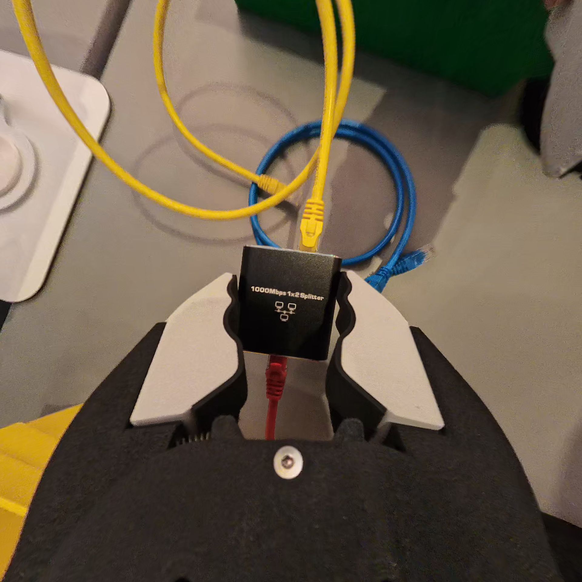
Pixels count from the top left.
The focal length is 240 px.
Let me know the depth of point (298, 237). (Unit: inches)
~8.7 inches
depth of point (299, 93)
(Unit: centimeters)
~22.9 centimeters
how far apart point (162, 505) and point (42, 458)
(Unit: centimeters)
~18.0 centimeters
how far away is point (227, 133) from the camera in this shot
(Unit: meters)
~0.230 meters
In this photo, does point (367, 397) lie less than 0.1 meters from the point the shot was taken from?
Yes
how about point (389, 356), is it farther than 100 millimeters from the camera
No
